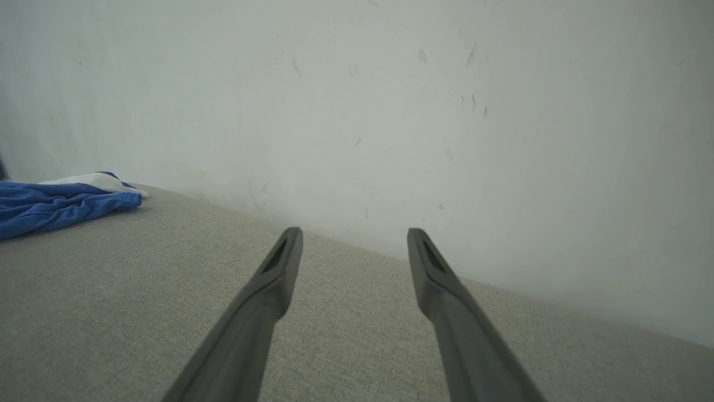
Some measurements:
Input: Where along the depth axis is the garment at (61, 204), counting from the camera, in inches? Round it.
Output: about 14 in
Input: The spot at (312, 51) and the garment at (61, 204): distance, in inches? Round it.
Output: about 16 in
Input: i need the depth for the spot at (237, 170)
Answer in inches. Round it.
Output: about 23 in
